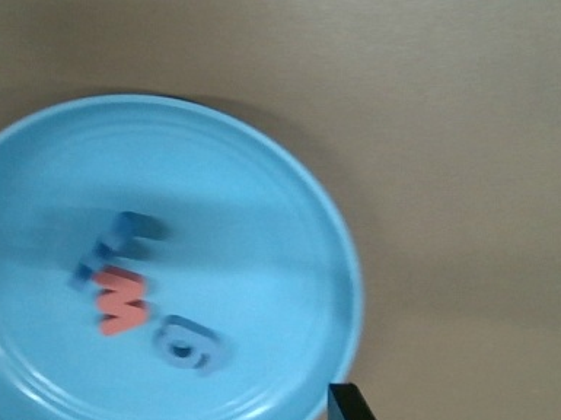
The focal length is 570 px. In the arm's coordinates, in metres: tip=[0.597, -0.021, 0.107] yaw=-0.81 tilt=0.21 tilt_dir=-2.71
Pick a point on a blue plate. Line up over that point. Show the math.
Blue plate: pixel (236, 261)
Going straight down, the gripper lands at: (189, 244)
Offset right in the picture ≈ 0.022 m
Offset up in the picture ≈ -0.009 m
Picture right, in the arm's axes = (cos(yaw), sin(yaw)) = (cos(-0.81), sin(-0.81)) = (0.689, -0.724)
Picture up, in the arm's axes = (-sin(yaw), cos(yaw)) = (0.724, 0.689)
Move = offset right · picture right + offset up · picture up = 0.022 · (0.689, -0.724) + (-0.009) · (0.724, 0.689) = (0.009, -0.022) m
Goal = tip + move = (0.597, -0.021) + (0.009, -0.022) = (0.606, -0.043) m
Length of the move = √(0.009² + (-0.022)²) = 0.024 m
Lined up to begin with (within 0.02 m)? 0.024 ≥ 0.02, so no
